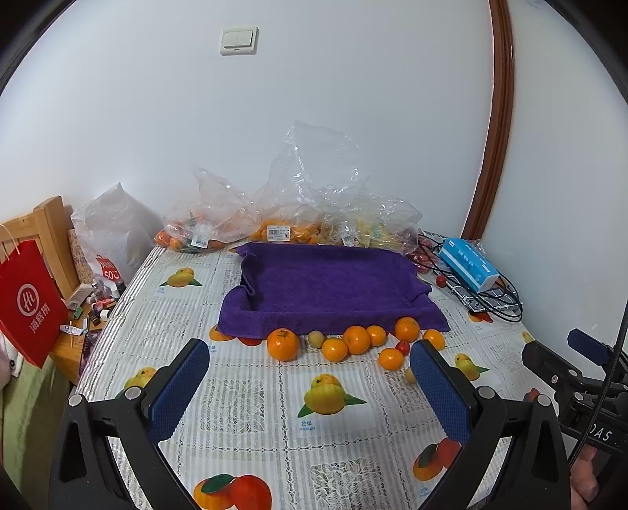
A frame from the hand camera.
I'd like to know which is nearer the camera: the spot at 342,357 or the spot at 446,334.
the spot at 342,357
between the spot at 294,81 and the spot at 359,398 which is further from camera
the spot at 294,81
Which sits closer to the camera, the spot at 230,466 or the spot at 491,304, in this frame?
the spot at 230,466
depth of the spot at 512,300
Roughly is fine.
47 cm
